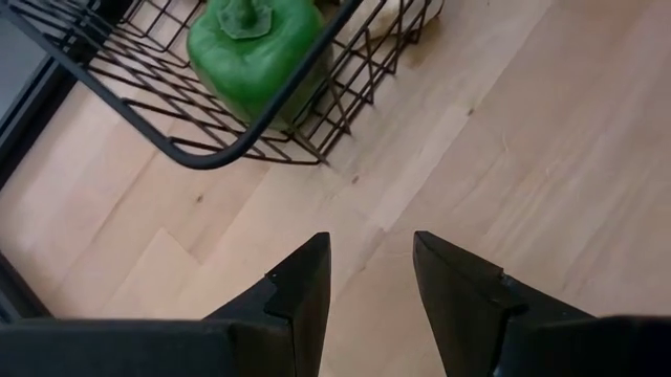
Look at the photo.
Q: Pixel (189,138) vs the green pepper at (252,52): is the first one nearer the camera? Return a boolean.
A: false
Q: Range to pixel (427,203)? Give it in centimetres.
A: 21.2
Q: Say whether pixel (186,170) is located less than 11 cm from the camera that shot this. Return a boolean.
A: false
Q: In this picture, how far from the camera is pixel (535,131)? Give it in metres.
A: 0.203
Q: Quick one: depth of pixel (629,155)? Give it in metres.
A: 0.189
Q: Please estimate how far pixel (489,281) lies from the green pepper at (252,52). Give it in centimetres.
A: 15.2
